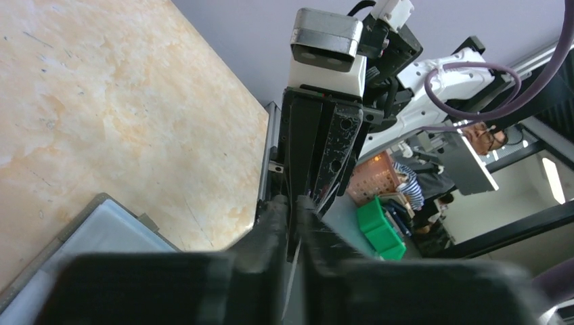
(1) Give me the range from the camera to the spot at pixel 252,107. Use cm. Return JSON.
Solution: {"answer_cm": 67.2}
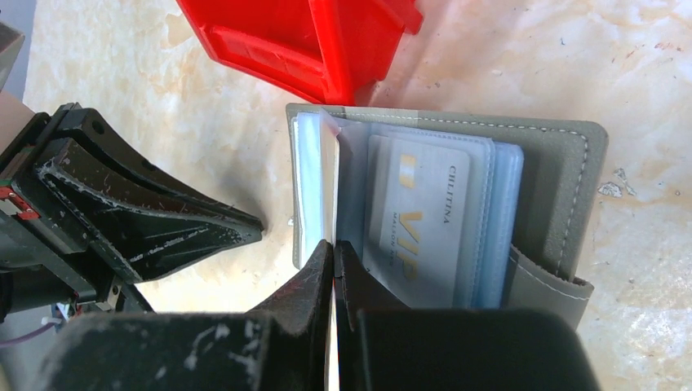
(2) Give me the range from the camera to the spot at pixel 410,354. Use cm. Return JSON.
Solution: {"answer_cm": 3.1}
